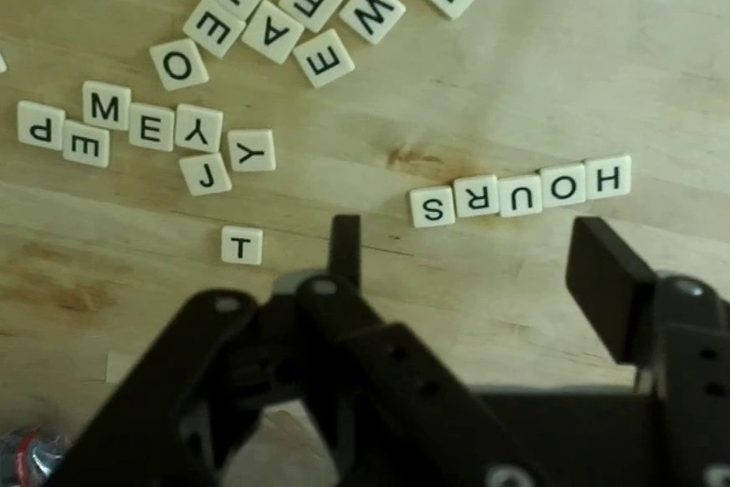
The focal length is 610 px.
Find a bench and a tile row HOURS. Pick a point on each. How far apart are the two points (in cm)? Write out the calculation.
Bench: at (666, 69), depth ≈ 24.1 cm
Tile row HOURS: at (520, 195), depth ≈ 26.5 cm
Gap across the image ≈ 7.1 cm
Depth gap = 26.5 − 24.1 = 2.4 cm
Straight-line distance = √(gap across the image² + depth gap²) = √(7.1² + 2.4²) = 7.5 cm
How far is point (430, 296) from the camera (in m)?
0.30
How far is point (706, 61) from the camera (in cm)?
23.9
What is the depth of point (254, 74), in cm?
24.7
